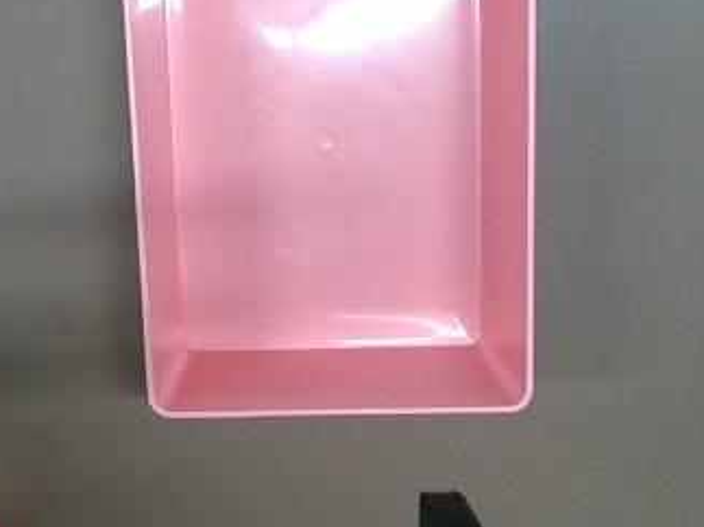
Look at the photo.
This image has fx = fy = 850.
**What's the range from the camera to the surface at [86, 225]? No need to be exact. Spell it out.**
six hundred seven millimetres

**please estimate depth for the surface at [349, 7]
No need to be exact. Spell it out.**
five hundred eighty-three millimetres

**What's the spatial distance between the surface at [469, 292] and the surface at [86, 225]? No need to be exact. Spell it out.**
two hundred eighty-six millimetres

